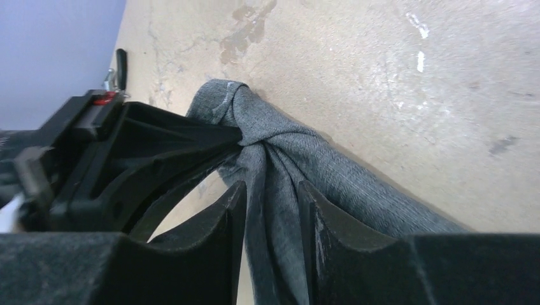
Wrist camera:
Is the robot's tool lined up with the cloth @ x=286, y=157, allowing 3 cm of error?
yes

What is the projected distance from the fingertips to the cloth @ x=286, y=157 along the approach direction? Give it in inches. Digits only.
1.2

